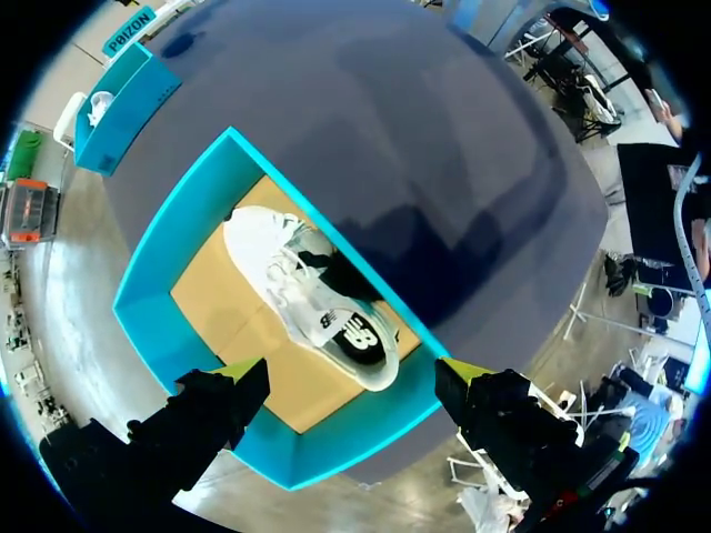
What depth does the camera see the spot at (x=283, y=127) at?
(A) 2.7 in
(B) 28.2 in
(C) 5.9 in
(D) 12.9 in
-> D
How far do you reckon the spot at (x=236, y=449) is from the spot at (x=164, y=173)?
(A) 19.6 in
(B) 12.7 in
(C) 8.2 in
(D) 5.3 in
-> A
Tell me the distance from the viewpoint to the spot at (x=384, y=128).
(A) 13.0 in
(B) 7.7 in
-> A
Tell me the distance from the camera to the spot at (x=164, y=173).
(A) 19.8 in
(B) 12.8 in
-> B
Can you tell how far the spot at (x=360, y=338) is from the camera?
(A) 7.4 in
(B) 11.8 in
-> B
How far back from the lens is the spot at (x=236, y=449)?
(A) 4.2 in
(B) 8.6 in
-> B
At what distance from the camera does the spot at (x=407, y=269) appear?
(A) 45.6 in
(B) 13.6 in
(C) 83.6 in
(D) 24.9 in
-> B
